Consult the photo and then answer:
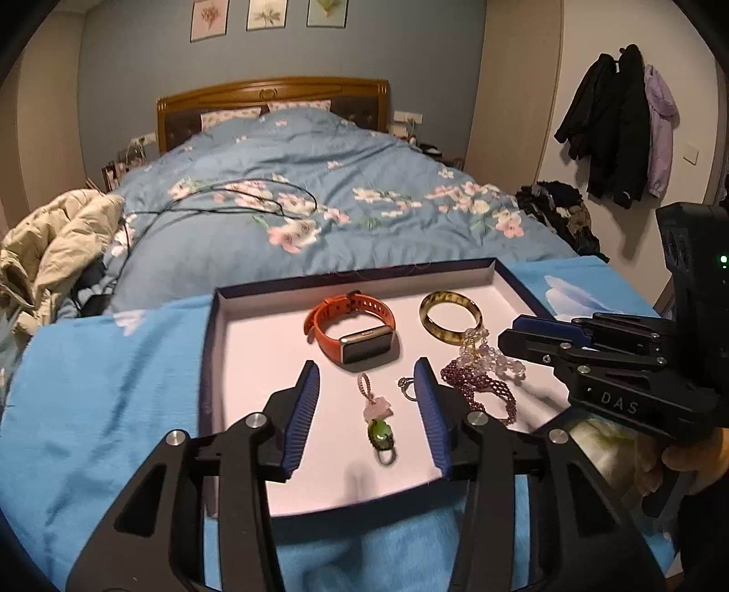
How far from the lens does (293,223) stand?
545 mm

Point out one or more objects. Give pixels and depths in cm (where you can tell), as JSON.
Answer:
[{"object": "orange smartwatch", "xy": [353, 328]}, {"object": "small ring", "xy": [404, 386]}, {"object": "amber bangle", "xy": [449, 313]}, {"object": "pink-and-green charm", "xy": [377, 418], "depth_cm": 17.0}]

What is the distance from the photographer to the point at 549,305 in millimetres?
286

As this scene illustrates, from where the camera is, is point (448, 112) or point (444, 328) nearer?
point (444, 328)

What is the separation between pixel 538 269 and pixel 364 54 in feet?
7.194

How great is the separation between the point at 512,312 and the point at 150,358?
0.357m

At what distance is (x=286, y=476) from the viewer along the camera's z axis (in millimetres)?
63

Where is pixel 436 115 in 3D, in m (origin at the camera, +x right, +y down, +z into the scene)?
(0.614, -1.565, 2.033)

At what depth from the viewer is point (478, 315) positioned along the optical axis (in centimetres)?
25.5

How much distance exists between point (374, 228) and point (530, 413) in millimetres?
527

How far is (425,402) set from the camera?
0.097m

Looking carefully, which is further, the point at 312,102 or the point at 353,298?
the point at 312,102

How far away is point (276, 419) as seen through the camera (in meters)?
0.079

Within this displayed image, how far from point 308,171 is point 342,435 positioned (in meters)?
0.927

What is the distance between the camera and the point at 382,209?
2.362 feet

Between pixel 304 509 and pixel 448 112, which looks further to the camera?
pixel 448 112

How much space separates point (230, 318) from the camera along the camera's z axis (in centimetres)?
23.2

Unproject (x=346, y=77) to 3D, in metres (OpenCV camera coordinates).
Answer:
(-0.144, -1.640, 1.650)
